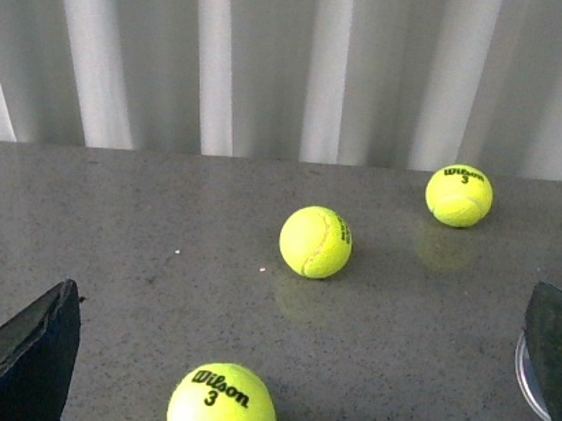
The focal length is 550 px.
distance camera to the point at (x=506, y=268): 56.4 cm
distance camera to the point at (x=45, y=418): 8.5 cm
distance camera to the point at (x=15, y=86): 66.0 cm
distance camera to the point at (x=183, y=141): 72.3 cm
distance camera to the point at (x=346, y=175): 69.7 cm
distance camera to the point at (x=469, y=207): 58.8 cm
